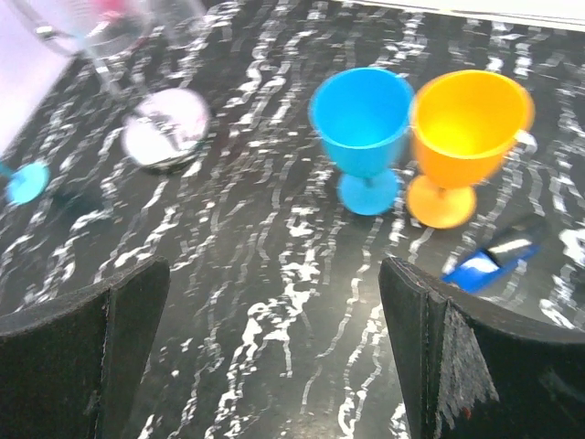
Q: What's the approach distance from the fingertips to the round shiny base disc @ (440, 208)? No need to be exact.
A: 0.20 meters
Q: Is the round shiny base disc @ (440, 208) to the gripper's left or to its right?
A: right
